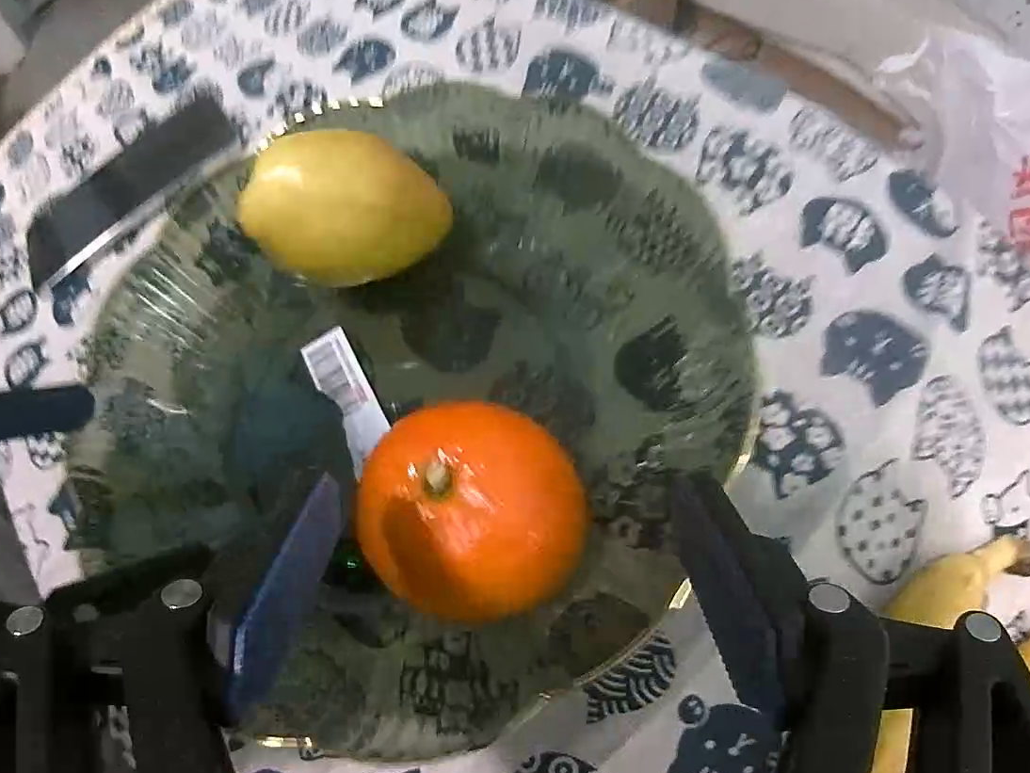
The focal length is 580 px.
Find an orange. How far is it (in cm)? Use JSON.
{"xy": [473, 511], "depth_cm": 13.8}
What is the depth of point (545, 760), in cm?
13.8
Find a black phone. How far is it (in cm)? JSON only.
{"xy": [129, 186], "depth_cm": 29.3}
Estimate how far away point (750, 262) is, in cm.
21.4
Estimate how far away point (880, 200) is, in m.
0.203
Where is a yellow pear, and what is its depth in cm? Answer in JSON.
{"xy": [346, 207], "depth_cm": 20.7}
